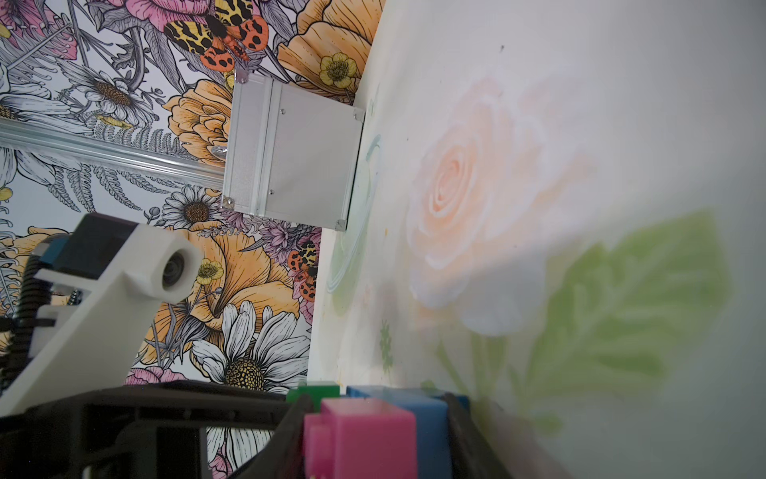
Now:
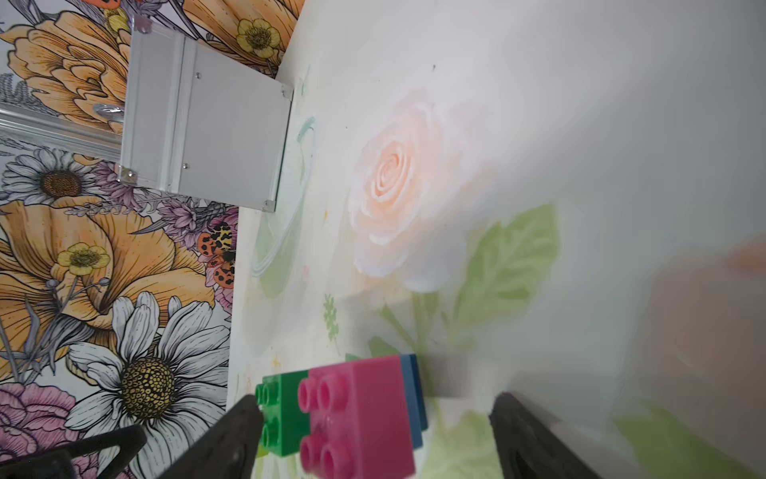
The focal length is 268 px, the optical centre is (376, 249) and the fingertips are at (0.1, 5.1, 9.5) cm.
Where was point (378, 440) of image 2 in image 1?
out of view
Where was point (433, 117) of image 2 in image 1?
[500, 109]
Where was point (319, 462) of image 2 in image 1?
out of view
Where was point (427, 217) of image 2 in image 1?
[492, 235]
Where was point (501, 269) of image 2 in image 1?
[605, 317]
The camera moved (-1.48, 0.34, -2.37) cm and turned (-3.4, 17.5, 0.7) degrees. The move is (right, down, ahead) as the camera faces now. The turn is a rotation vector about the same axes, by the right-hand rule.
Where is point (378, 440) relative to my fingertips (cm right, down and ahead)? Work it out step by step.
Same point in image 1: out of view, so can't triangulate
Depth: about 9.1 cm
Right of the camera: about 0.1 cm
Down from the camera: about 6.0 cm
From the fingertips = (right, down, depth) - fingertips = (0.1, 6.0, 9.1) - (0.1, 5.1, 9.5) = (0.0, 0.9, -0.4) cm
Between the fingers? yes
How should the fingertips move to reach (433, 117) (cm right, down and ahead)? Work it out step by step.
Same point in image 1: (500, 109)
Lens distortion: small
Without the rotation = (500, 109) rotated by (3.4, -17.5, -0.7) degrees = (411, 100)
Parallax in x = 411 - 433 = -22 px
Pixels from centre = 411 - 376 = 35 px
Depth = (focal length * move right - pixels from centre * move ahead) / parallax = (268 * (-1.48) - 35 * (-2.37)) / (-22) = (-396.64 - (-82.95)) / (-22) = -313.69 / (-22) = 14.3 cm
Right of the camera: about 3.0 cm
Down from the camera: about -6.6 cm
From the fingertips = (right, down, depth) - fingertips = (3.0, -6.6, 14.3) - (0.1, 5.1, 9.5) = (2.9, -11.7, 4.8) cm
Between the fingers? no
